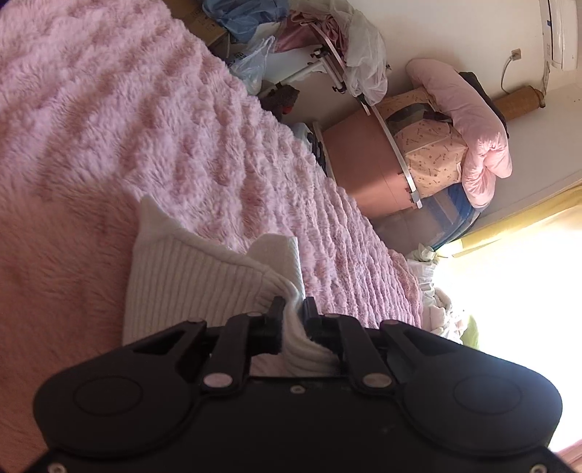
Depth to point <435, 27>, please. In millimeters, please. 1056 millimeters.
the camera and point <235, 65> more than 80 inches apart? No.
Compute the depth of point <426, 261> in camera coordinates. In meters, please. 1.429 meters.
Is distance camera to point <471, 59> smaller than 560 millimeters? No.
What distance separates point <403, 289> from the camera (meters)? 1.240 meters.
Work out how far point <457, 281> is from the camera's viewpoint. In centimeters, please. 146.9 centimeters.
